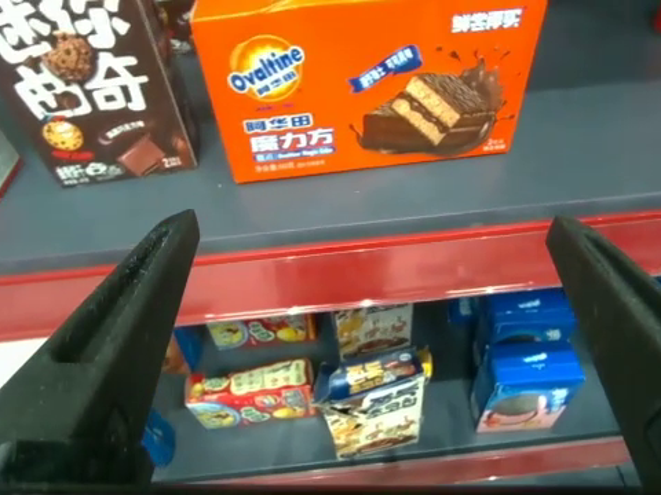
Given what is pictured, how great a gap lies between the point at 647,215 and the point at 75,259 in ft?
1.079

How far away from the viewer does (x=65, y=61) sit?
24.1 cm

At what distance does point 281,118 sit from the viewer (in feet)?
0.835

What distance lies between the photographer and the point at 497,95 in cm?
25.7

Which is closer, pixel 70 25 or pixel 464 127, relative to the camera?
pixel 70 25

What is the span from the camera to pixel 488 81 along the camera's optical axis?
0.251 m

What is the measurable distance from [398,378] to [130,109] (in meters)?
0.349

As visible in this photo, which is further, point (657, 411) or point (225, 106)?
point (225, 106)

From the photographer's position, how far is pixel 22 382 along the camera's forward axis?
0.074 m

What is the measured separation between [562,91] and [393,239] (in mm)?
198

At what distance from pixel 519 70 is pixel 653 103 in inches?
5.75

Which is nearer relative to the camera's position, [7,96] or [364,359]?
[7,96]

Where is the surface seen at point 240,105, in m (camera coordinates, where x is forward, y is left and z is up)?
(0.246, 0.048, 0.077)

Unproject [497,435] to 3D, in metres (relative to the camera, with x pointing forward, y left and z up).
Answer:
(0.574, -0.216, -0.242)

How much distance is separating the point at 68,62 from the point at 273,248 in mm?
146

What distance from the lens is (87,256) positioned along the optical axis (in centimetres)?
26.4

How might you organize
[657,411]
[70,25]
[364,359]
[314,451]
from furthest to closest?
[314,451], [364,359], [70,25], [657,411]

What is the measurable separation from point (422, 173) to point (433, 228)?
0.041 m

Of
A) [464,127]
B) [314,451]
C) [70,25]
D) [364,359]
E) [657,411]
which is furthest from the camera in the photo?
[314,451]

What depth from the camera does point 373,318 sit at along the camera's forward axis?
1.944 feet

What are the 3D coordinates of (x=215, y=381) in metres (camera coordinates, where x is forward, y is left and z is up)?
(0.554, 0.140, -0.164)

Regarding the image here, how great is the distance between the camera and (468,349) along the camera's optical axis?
650 mm

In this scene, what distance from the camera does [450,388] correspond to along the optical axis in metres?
0.618
